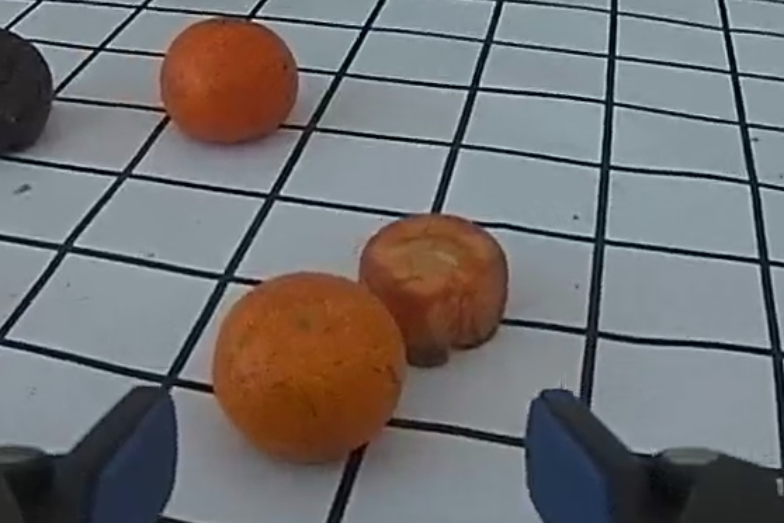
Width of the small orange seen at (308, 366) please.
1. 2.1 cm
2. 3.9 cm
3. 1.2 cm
2.
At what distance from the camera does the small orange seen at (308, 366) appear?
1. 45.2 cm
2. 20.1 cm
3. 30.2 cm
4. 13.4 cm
2.
